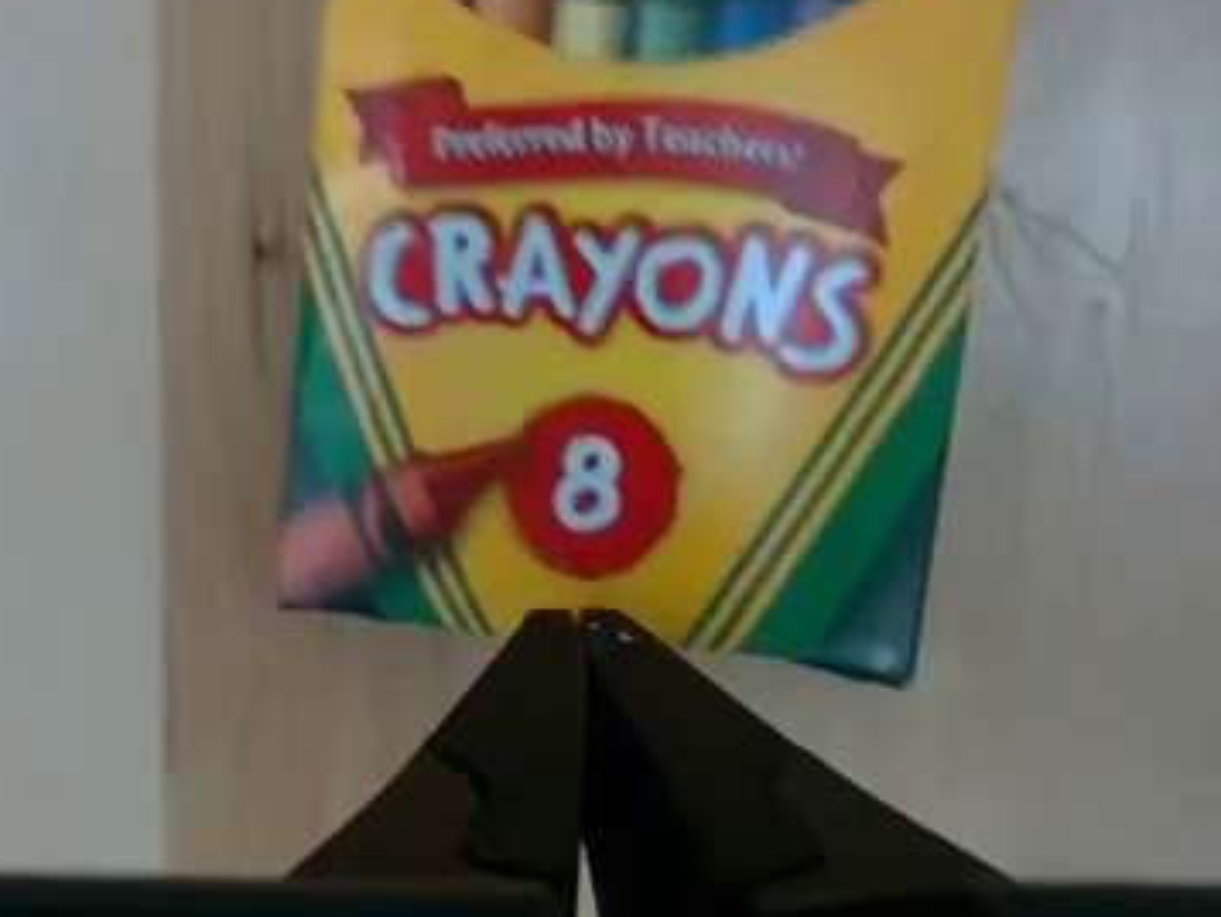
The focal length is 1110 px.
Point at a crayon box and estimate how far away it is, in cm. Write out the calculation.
Pixel: (668, 35)
Edge pixels: (310, 183), (976, 264)
Apparent size = √((976 - 310)² + (264 - 183)²) = 671 px
True size ≈ 6.8 cm
Depth = focal length × true size / apparent size = 1110 × 6.8 / 671 = 11.2 cm
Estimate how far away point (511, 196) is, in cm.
11.2
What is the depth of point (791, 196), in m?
0.107
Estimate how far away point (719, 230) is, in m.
0.108
